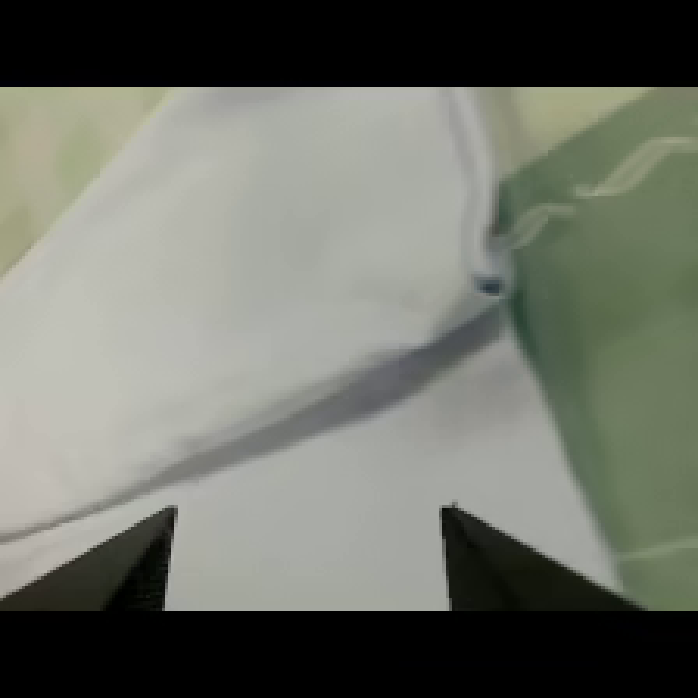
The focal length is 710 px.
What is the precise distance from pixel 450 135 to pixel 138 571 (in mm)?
179

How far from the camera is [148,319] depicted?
37.0 cm

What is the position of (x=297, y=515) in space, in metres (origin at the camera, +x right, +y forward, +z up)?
(-0.002, 0.324, -0.058)

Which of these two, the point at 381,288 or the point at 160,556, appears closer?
the point at 160,556

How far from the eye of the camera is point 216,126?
31.9cm

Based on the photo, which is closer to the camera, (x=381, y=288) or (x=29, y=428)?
(x=381, y=288)

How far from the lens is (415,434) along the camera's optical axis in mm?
277

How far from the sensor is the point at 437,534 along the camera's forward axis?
0.906ft

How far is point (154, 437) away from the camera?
1.255 feet

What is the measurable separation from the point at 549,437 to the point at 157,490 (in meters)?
0.224

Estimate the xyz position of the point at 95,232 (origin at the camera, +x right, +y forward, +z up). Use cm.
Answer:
(-11.3, 38.7, 8.4)

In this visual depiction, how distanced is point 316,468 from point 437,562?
0.218 feet

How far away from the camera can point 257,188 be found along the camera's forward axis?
1.018ft

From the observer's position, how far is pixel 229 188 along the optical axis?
0.321 meters

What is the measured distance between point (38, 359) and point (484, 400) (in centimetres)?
28.7

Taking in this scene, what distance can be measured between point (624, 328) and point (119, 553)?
0.531 ft

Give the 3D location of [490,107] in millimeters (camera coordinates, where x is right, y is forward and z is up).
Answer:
(62, 237, 93)

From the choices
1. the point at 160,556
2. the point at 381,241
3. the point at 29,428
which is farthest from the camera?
the point at 29,428

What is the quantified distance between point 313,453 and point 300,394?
0.087ft

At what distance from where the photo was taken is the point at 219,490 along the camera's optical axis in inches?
13.99

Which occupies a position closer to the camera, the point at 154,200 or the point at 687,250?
the point at 687,250

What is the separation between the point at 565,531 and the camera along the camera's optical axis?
0.792 ft

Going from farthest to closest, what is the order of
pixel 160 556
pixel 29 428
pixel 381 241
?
1. pixel 29 428
2. pixel 381 241
3. pixel 160 556
